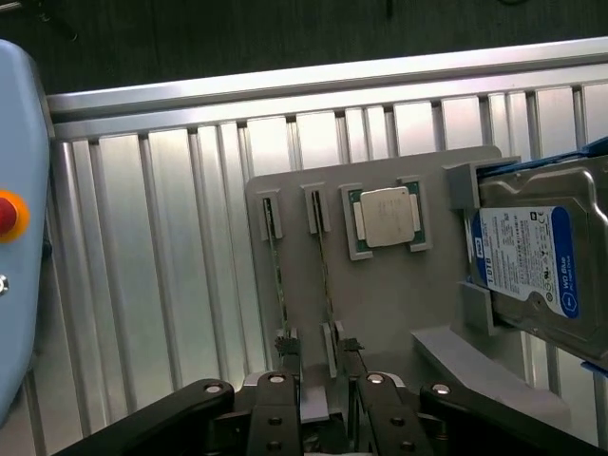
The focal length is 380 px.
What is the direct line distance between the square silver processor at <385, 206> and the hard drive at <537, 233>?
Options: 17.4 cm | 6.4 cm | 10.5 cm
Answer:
10.5 cm
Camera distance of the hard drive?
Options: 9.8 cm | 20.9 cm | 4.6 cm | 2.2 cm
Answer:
20.9 cm
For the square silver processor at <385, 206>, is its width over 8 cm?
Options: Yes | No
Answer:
No
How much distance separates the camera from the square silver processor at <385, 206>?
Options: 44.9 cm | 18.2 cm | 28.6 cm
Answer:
28.6 cm
